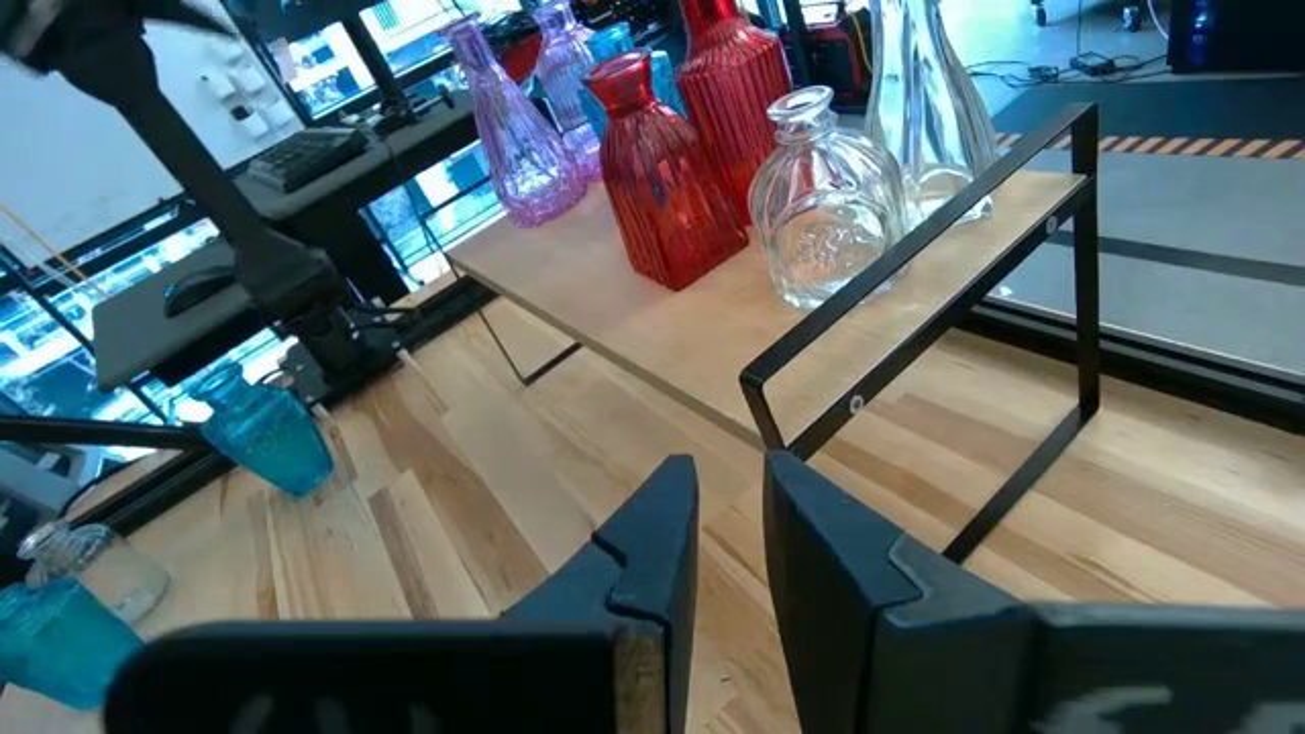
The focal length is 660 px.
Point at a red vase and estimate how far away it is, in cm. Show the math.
Position in the image: (682, 225)
Edge pixels: (598, 65), (702, 275)
Span in the image = sqrt((702 - 598)**2 + (275 - 65)**2) = 234 px
True span ~ 11.4 cm
Distance = focal length * true span / span in the image = 660 * 11.4 / 234 = 32.2 cm
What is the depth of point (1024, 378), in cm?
41.6
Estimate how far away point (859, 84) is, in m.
3.060
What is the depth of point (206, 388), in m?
0.555
